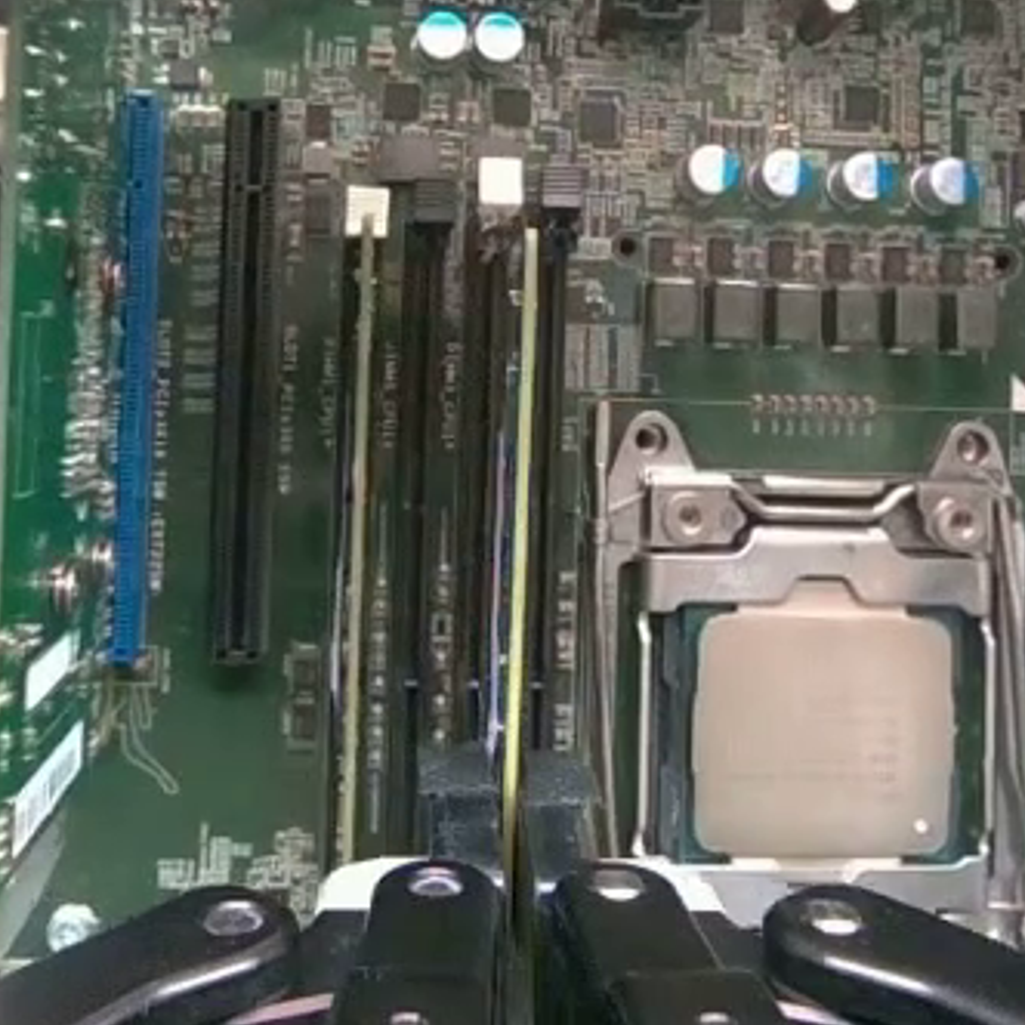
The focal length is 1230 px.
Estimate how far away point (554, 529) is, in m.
0.203
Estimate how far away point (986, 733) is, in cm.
20.3
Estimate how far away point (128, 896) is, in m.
0.199
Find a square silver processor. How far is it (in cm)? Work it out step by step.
Position in the image: (822, 723)
Opposite edges: (693, 725), (955, 725)
Size in the image = 955 - 693 = 262 px
Real size: about 4.4 cm
Distance = focal length * real size / size in the image = 1230 * 4.4 / 262 = 20.7 cm
